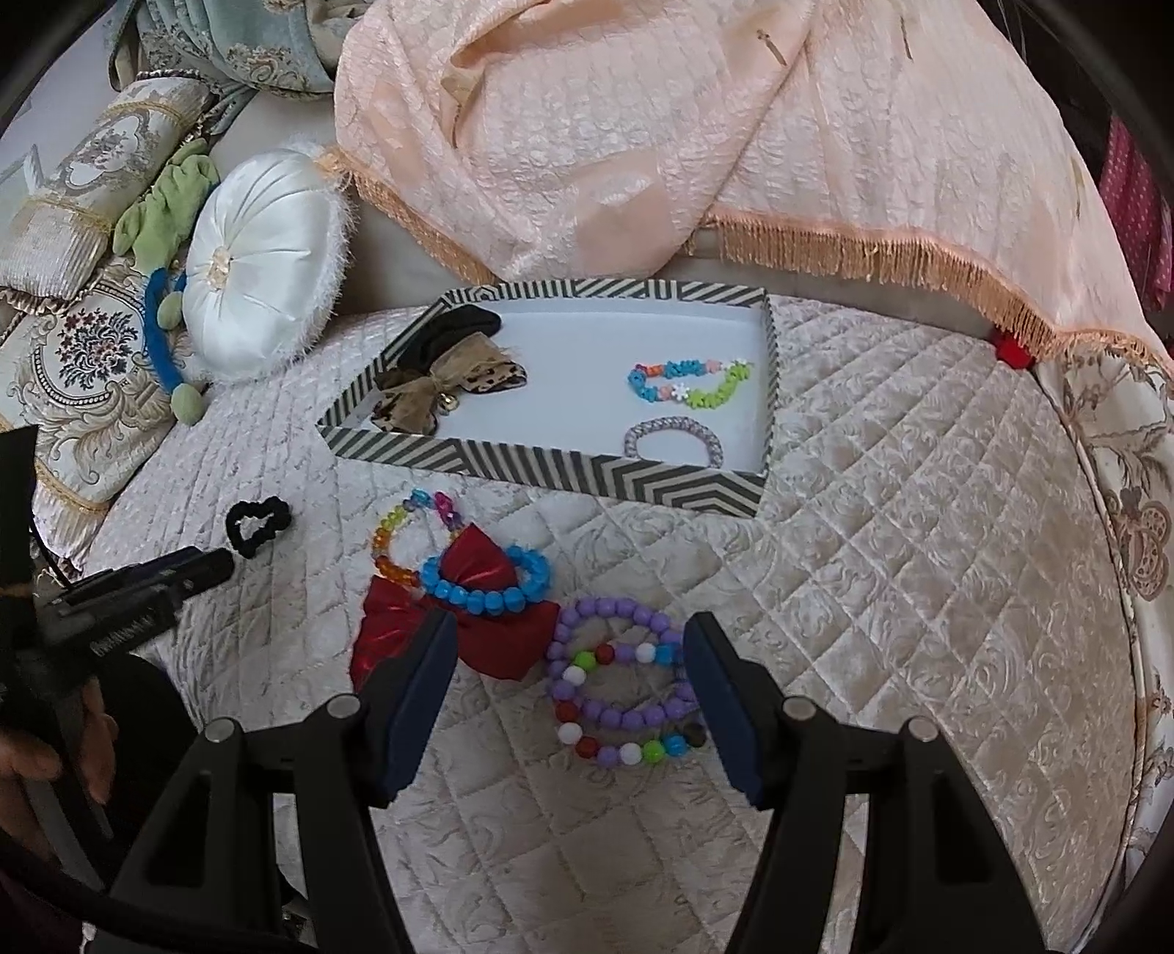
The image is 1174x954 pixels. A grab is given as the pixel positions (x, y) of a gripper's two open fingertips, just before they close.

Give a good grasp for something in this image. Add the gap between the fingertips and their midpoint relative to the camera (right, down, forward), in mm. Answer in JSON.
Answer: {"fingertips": [[426, 528], [470, 496]], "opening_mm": 34, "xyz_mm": [-74, 6, 271]}

